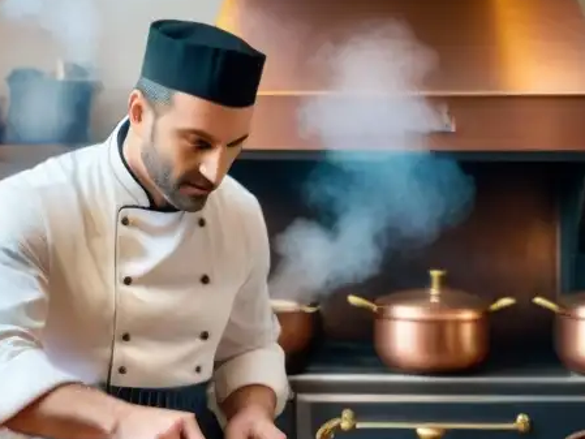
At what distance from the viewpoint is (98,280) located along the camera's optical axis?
2.32 metres

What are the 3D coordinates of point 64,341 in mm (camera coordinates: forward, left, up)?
(2345, 458, -246)

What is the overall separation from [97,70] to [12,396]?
256cm

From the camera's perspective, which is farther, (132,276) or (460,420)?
(460,420)

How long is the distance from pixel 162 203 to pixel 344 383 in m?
1.47

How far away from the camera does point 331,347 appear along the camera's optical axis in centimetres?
424

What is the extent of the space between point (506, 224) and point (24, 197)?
2.41 metres

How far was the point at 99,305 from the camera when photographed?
91.7 inches

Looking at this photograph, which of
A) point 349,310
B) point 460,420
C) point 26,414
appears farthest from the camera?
point 349,310

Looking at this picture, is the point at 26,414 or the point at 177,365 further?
the point at 177,365

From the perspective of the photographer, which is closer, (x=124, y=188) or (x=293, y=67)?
(x=124, y=188)

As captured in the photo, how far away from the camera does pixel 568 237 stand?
4.13 metres

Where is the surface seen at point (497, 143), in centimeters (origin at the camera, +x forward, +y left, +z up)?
(364, -64, 24)

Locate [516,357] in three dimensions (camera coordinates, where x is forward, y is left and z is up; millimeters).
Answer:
(4082, -790, -487)

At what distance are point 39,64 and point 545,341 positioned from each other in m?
2.13

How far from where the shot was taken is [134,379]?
7.67ft

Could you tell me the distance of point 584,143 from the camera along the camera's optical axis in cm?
363

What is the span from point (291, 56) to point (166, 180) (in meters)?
1.63

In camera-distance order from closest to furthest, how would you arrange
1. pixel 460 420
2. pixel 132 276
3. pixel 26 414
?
pixel 26 414, pixel 132 276, pixel 460 420

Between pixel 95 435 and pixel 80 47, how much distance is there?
2.67 m

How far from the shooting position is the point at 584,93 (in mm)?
3612

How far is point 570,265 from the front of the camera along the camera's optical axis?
13.5ft

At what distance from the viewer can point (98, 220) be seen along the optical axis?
232 centimetres
